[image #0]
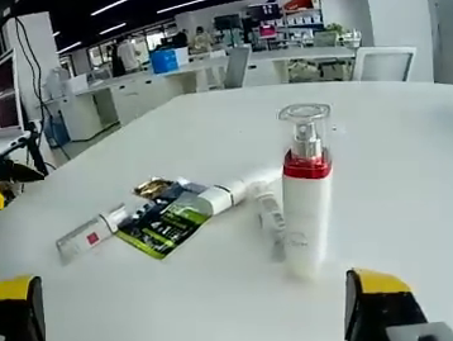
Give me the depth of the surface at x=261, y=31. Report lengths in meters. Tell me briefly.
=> Looks like 4.58 m.
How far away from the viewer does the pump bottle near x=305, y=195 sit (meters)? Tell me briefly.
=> It's roughly 0.20 m from the lens.
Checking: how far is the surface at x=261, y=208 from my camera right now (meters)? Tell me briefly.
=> It's about 0.33 m away.
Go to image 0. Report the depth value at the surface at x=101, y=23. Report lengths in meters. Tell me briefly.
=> Looks like 4.58 m.
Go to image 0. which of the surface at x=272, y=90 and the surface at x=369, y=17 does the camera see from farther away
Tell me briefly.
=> It would be the surface at x=369, y=17.
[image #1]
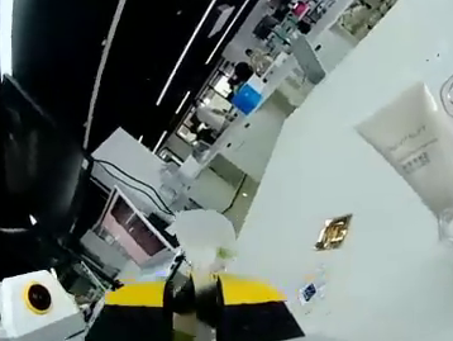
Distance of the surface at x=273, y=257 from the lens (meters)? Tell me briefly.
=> Around 0.53 m.
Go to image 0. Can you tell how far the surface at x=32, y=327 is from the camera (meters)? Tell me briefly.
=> 0.06 m, roughly.
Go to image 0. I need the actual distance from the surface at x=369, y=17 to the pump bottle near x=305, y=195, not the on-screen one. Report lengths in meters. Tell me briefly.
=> Around 2.66 m.
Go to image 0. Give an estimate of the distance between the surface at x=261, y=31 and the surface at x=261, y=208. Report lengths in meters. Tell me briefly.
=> The distance is about 5.08 m.
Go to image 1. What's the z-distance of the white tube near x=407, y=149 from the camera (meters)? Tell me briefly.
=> Estimated at 0.15 m.
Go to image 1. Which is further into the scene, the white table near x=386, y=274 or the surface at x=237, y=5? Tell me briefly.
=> Farther: the surface at x=237, y=5
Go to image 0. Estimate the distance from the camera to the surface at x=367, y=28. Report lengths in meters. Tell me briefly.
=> The camera is 2.13 m from the surface at x=367, y=28.
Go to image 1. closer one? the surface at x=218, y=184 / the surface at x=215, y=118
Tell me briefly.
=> That would be the surface at x=218, y=184.
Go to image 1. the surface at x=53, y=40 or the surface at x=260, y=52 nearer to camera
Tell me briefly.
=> That would be the surface at x=53, y=40.
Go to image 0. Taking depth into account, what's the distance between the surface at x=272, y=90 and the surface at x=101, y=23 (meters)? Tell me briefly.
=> Estimated: 5.31 m.
